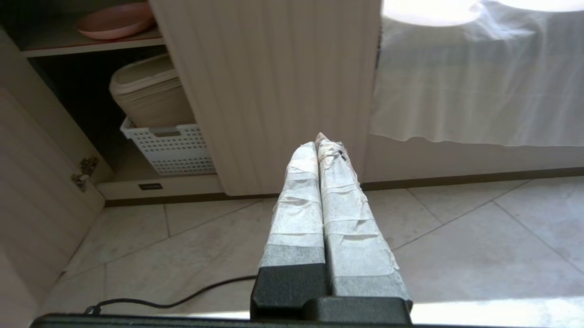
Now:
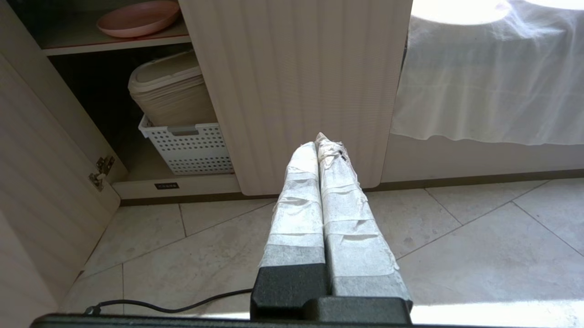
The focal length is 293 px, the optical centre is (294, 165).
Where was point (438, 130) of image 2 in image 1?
[416, 130]
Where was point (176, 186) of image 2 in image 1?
[160, 186]
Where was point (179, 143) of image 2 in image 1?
[162, 144]
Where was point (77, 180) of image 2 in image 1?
[59, 181]
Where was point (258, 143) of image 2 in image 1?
[238, 144]
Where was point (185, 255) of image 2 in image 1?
[167, 256]
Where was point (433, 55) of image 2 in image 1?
[407, 57]
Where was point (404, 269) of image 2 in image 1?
hidden
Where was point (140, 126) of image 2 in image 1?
[122, 128]
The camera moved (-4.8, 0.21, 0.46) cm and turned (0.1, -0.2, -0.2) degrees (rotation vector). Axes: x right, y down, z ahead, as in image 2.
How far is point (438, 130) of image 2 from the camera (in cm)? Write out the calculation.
Same point in image 1: (416, 130)
Lens distortion: small
Without the rotation = (416, 130) rotated by (-0.1, 0.2, 0.2) degrees = (417, 131)
Parallax in x = 417 - 438 = -21 px
Pixels from centre = 417 - 294 = 123 px
Depth = (focal length * move right - pixels from centre * move ahead) / parallax = (293 * (-4.8) - 123 * 0.46) / (-21) = (-1406.4 - 56.58) / (-21) = -1462.98 / (-21) = 69.7 cm
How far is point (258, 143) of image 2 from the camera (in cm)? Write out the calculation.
Same point in image 1: (238, 144)
Lens distortion: small
Without the rotation = (238, 144) rotated by (-0.1, 0.2, 0.2) degrees = (239, 144)
Parallax in x = 239 - 258 = -19 px
Pixels from centre = 239 - 294 = -55 px
Depth = (focal length * move right - pixels from centre * move ahead) / parallax = (293 * (-4.8) - (-55) * 0.46) / (-19) = (-1406.4 - (-25.3)) / (-19) = -1381.1 / (-19) = 72.7 cm
